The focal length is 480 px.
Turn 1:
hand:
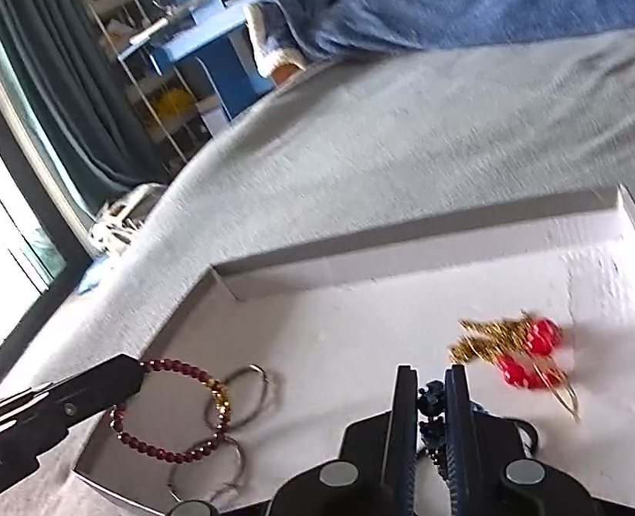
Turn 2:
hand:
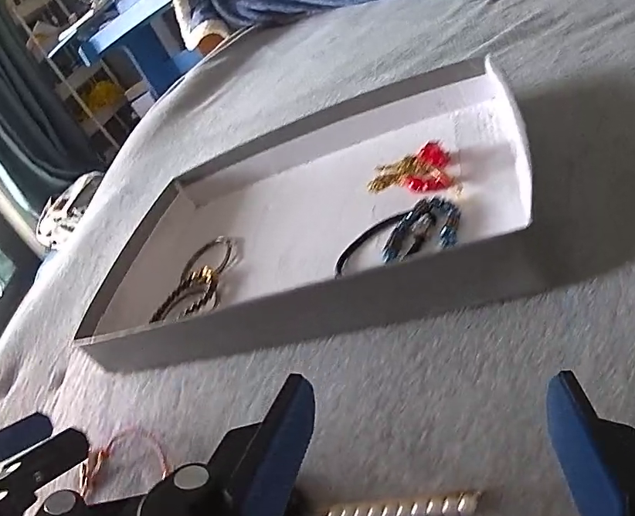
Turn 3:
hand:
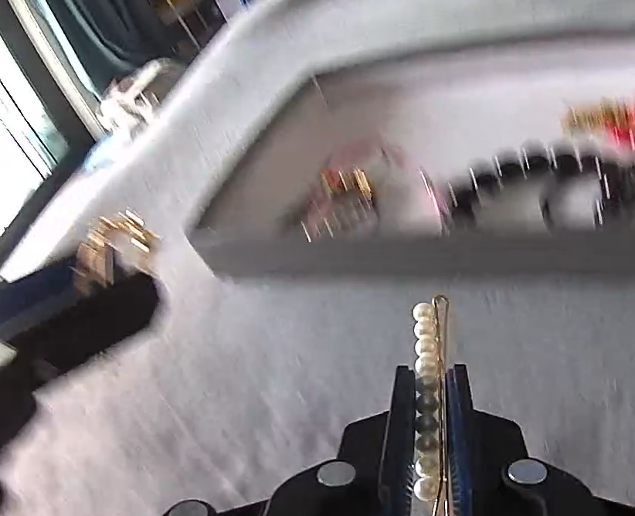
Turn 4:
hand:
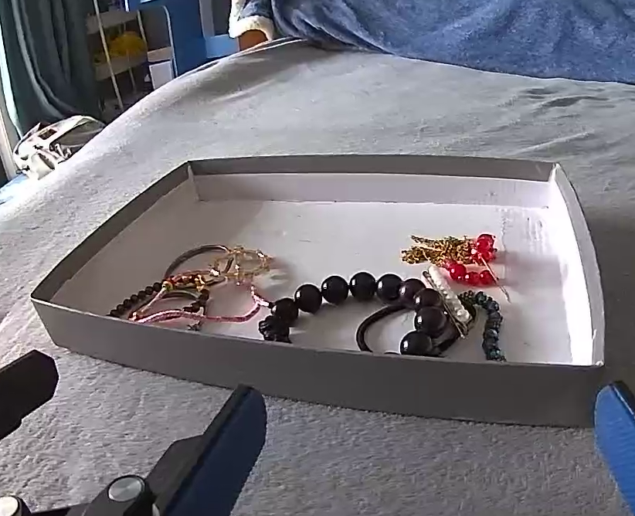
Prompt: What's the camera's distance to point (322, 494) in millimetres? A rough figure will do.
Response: 160 mm

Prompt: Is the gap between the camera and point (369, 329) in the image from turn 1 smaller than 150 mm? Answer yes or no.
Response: no

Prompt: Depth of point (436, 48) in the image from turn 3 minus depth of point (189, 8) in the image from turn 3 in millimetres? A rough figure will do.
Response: -1655 mm

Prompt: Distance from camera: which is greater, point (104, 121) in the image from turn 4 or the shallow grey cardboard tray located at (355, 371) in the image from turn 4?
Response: point (104, 121) in the image from turn 4

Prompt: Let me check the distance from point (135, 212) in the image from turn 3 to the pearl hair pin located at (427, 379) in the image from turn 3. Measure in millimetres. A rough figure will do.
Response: 348 mm

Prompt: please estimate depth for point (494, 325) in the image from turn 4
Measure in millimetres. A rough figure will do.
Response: 210 mm

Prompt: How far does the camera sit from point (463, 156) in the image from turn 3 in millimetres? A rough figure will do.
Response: 260 mm

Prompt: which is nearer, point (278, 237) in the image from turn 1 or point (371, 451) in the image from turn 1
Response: point (371, 451) in the image from turn 1

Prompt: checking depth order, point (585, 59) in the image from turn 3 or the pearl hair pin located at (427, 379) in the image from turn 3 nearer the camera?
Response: the pearl hair pin located at (427, 379) in the image from turn 3

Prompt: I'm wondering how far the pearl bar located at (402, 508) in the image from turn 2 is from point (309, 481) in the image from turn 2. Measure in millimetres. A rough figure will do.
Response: 43 mm

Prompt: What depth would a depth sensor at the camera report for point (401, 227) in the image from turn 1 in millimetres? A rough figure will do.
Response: 274 mm

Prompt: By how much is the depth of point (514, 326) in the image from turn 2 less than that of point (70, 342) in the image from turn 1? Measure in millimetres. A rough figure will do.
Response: 280 mm

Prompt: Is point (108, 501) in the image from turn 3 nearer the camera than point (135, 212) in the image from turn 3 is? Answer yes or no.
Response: yes

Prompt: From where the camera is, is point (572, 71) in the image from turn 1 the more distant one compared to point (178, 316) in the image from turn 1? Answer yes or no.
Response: yes

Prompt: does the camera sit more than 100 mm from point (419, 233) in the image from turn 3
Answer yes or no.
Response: yes

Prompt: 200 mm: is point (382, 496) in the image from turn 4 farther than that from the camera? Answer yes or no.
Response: no

